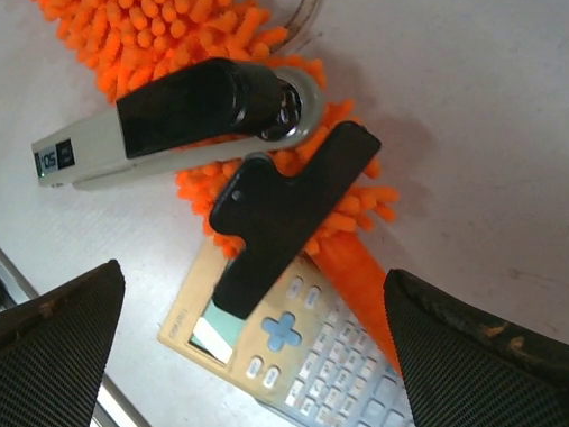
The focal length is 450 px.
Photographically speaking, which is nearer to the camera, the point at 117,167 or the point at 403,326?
the point at 403,326

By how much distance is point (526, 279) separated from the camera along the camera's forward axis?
230 mm

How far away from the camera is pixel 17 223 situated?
0.865 feet

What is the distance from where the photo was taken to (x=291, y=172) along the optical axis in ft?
0.67

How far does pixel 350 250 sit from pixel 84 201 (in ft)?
0.53

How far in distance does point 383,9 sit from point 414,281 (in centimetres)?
17.8

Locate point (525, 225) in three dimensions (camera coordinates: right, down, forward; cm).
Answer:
(12.2, 0.6, 23.1)

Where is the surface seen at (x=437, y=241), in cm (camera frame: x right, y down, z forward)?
(7.9, 1.4, 23.6)

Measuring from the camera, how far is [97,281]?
0.12 metres

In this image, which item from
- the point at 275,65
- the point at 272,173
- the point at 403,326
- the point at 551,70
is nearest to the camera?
the point at 403,326

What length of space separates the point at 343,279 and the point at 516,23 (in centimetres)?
16.0

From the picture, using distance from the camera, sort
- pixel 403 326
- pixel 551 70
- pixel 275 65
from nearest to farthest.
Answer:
pixel 403 326, pixel 275 65, pixel 551 70

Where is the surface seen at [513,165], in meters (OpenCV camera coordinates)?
(0.116, -0.024, 0.233)

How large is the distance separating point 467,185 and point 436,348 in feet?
0.50

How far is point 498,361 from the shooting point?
0.08 m

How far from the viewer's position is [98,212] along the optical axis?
25.8 cm

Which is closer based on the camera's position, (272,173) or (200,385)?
(272,173)

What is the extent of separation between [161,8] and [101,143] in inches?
3.01

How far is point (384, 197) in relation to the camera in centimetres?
20.6

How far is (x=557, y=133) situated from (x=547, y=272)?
7.0 centimetres

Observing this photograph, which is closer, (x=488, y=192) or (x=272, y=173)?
(x=272, y=173)

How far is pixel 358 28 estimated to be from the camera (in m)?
0.24

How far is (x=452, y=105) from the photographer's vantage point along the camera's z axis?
23.8cm
